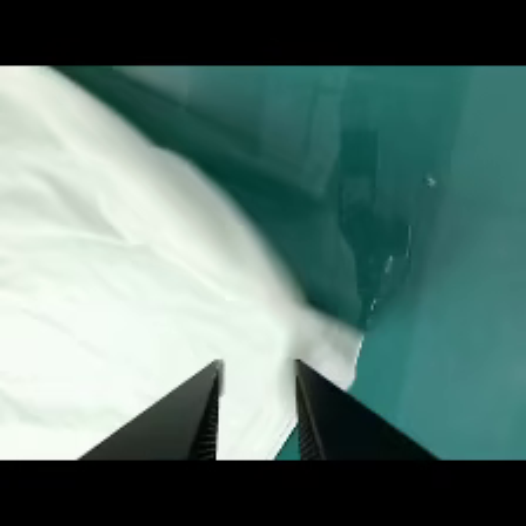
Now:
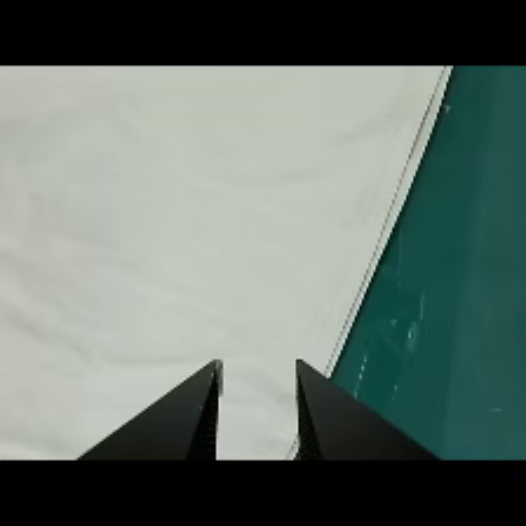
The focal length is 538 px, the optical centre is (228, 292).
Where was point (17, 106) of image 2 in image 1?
out of view
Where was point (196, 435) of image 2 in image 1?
on the gripper
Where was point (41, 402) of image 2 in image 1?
out of view
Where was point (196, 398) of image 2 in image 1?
on the gripper
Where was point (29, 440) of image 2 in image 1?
out of view
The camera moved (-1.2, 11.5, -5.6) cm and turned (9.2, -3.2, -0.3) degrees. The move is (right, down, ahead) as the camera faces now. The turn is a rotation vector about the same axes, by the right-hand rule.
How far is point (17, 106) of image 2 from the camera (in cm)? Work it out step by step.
Same point in image 1: out of view, so can't triangulate
Estimated depth: about 46.5 cm
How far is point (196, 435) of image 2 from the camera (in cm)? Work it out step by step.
Same point in image 1: it moves with the camera, so can't triangulate
Estimated depth: about 13.3 cm
